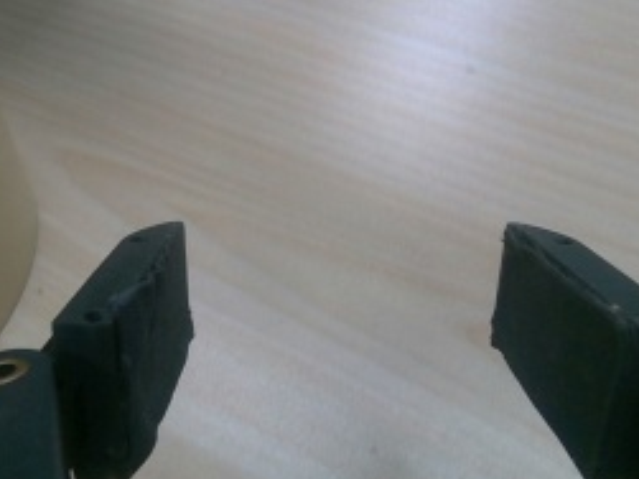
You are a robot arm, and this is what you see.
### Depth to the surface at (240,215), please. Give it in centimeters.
Approx. 18.9 cm.

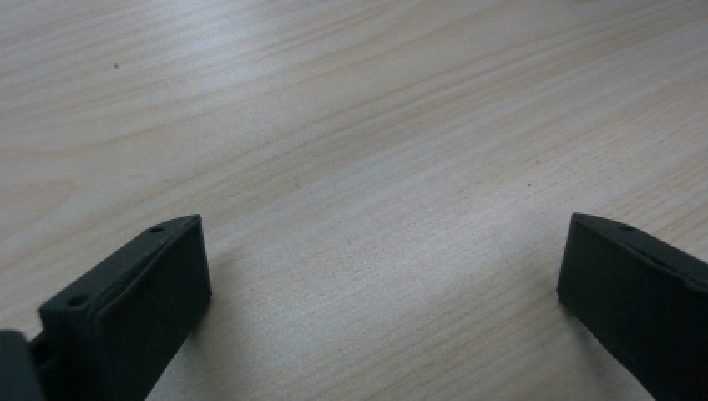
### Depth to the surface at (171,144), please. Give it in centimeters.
Approx. 14.3 cm.

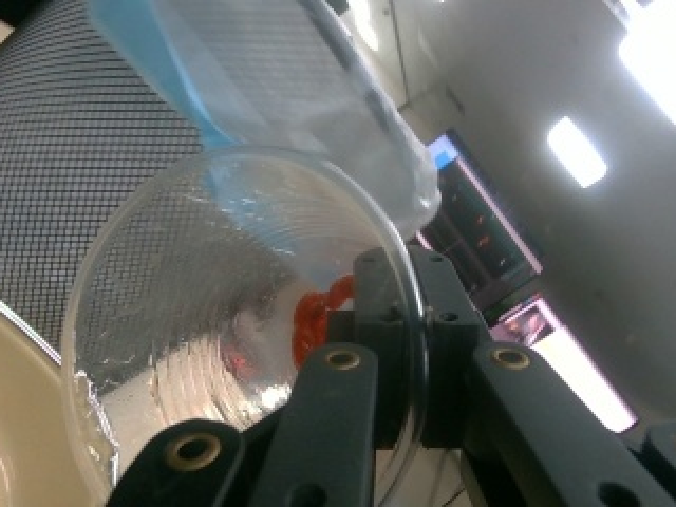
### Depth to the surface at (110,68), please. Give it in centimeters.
Approx. 20.5 cm.

